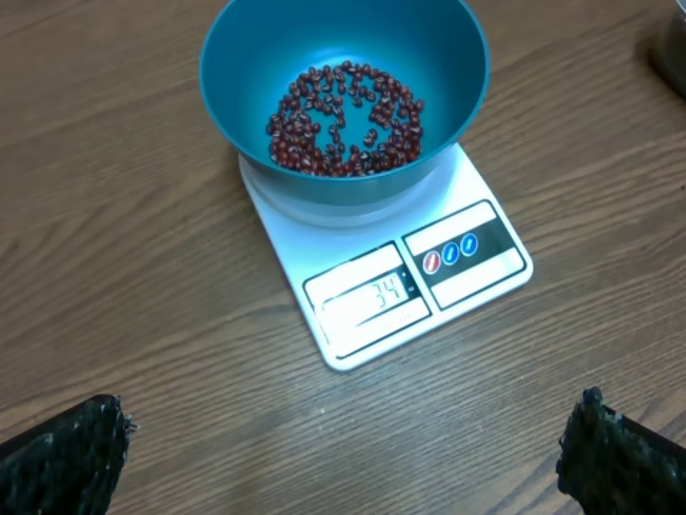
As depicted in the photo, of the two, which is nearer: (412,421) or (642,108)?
(412,421)

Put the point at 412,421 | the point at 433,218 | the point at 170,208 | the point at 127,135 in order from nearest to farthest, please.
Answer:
the point at 412,421 < the point at 433,218 < the point at 170,208 < the point at 127,135

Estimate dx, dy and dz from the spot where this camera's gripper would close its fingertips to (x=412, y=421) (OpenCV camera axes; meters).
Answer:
(0.042, 0.067, 0.191)

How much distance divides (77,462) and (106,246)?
291 mm

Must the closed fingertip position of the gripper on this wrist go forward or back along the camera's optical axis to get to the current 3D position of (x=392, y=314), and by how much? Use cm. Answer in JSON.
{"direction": "forward", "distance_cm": 20.0}

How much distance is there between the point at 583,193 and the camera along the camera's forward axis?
341mm

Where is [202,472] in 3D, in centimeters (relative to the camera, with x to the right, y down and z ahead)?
(-8.5, 13.0, 28.0)

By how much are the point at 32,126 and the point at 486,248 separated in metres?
0.38

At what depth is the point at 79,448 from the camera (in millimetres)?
82

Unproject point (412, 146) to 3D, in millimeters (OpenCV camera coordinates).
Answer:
(47, -74, 311)

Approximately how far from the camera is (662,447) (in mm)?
71

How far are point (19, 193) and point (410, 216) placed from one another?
301 millimetres

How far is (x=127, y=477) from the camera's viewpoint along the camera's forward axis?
281 mm

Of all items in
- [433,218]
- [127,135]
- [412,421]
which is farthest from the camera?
[127,135]

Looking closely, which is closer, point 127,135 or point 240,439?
point 240,439

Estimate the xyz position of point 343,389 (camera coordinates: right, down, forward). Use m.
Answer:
(0.001, 0.084, 0.295)

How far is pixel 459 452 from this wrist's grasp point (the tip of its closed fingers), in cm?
21.3

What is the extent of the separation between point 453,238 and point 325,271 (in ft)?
0.29

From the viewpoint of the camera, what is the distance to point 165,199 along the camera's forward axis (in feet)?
1.16

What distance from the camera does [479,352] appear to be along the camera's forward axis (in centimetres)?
30.0

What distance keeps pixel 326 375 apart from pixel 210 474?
9.0 cm

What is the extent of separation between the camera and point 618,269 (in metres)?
0.32

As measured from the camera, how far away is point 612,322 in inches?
11.95

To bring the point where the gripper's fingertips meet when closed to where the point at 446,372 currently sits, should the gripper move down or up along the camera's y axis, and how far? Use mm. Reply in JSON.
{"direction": "down", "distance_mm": 40}

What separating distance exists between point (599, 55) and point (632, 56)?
0.03m

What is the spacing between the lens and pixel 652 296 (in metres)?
0.31
